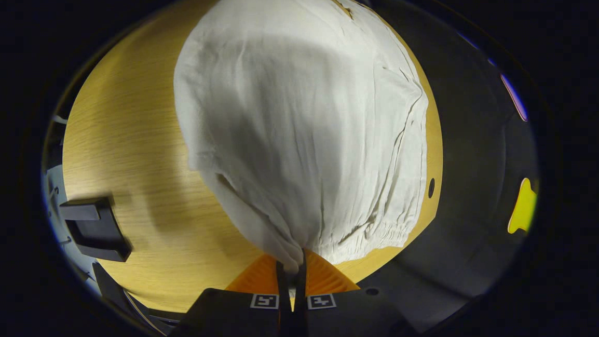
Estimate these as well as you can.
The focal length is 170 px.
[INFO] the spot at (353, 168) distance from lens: 16.2 centimeters
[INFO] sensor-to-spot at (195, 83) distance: 9.3 centimeters
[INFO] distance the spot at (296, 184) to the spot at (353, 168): 6.4 centimeters
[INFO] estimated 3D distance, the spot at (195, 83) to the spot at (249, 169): 8.9 centimeters
